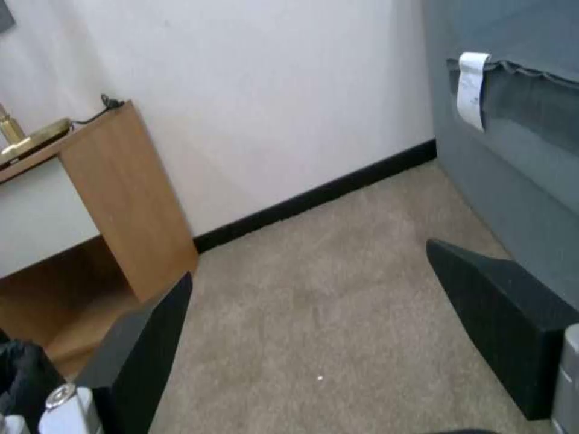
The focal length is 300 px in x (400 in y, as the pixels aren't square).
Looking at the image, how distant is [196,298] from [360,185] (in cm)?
55.6

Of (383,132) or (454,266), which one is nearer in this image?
(454,266)

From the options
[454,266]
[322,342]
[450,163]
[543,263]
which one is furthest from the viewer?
[450,163]

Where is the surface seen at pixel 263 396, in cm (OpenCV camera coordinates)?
(-4.8, 26.0, 55.3)

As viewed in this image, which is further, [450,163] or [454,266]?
[450,163]

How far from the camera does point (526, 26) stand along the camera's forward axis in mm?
461

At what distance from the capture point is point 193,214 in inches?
38.62

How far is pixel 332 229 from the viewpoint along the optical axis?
83.5cm

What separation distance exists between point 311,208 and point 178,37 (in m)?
0.530

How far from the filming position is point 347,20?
0.768 m

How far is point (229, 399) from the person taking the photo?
573 millimetres

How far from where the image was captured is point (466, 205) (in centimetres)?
70.3

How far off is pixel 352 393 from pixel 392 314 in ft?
0.478

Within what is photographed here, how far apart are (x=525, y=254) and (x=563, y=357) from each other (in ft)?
1.677

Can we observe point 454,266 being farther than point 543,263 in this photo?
No

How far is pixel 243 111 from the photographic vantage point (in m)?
0.860

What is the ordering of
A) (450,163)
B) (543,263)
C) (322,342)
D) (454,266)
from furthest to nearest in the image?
1. (450,163)
2. (322,342)
3. (543,263)
4. (454,266)

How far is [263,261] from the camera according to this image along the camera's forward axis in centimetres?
85.5

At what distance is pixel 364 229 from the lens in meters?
0.783

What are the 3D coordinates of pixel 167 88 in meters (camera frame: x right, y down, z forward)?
(-0.346, -0.264, 0.842)

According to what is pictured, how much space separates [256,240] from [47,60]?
70.2 cm

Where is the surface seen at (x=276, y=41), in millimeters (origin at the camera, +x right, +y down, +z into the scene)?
(-34, -343, 791)

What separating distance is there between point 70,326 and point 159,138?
1.611 ft
